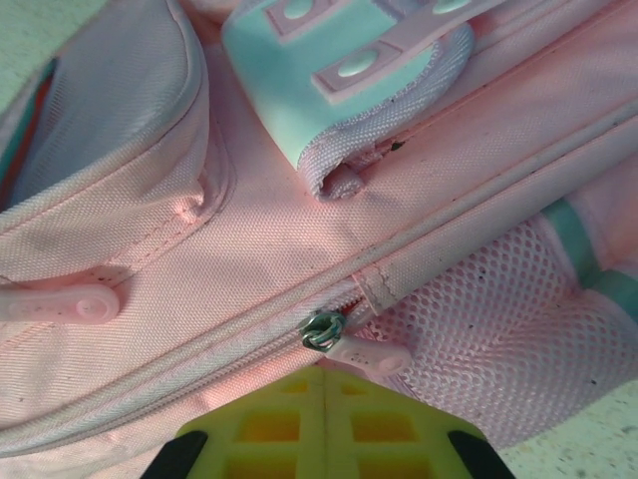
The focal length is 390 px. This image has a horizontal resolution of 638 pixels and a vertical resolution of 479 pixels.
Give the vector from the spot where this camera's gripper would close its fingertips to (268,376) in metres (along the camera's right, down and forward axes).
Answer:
(-0.017, 0.006, 0.026)

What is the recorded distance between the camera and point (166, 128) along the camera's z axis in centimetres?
10.6

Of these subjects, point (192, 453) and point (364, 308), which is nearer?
point (192, 453)

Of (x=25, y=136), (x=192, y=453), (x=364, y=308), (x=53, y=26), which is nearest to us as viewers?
(x=192, y=453)

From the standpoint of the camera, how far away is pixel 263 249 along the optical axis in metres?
0.117

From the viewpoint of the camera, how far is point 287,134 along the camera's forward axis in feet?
0.394

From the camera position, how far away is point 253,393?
0.077 metres

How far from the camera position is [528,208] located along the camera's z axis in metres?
0.114

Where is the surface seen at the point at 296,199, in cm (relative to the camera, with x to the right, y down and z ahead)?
(-0.7, -1.3, 11.7)

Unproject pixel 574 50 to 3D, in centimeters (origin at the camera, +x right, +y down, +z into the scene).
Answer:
(7.8, -5.9, 11.8)

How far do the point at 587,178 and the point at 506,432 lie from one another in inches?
3.15

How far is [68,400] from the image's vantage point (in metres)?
0.120

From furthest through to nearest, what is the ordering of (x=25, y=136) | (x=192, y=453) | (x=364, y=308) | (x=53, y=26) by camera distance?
1. (x=53, y=26)
2. (x=25, y=136)
3. (x=364, y=308)
4. (x=192, y=453)

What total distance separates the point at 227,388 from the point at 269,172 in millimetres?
68

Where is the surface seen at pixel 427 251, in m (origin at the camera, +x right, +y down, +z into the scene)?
(0.030, 0.002, 0.111)

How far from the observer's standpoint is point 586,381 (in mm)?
118

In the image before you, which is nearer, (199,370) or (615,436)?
(199,370)

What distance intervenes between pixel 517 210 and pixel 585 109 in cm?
3.6

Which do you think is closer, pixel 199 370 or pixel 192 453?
pixel 192 453

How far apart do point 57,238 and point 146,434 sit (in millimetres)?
66

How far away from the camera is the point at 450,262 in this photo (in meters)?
0.114

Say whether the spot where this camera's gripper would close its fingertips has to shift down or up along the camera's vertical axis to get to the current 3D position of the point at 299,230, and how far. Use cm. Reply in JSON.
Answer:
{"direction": "up", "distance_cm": 3.9}

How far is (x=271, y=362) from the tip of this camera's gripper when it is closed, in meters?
0.029

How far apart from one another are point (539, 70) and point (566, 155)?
0.028 meters

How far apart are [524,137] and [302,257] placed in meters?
0.073

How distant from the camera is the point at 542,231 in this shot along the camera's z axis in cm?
11.6

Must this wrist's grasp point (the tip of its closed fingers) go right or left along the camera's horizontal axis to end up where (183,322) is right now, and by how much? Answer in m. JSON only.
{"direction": "left", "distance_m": 0.042}
